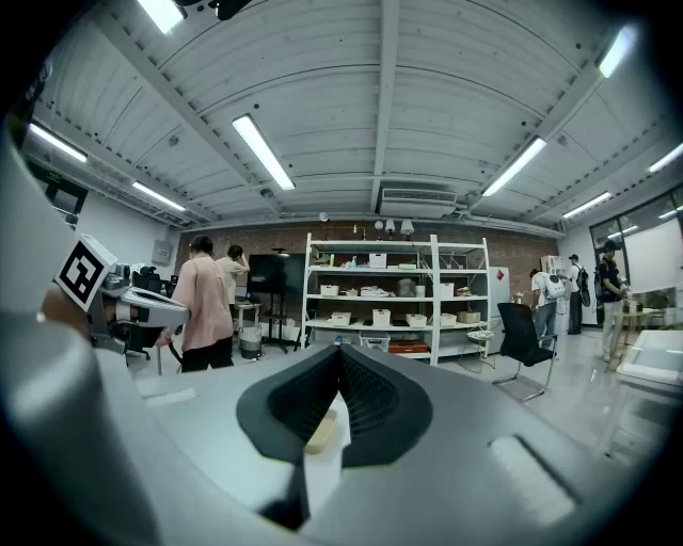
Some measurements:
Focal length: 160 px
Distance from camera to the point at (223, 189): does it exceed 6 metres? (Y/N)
N

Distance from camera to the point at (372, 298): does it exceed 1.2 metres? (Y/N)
Y

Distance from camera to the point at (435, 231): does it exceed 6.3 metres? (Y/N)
N

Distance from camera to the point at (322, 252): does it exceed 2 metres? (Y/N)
Y

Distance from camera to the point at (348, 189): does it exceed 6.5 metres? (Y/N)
N

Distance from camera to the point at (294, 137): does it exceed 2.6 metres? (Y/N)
N

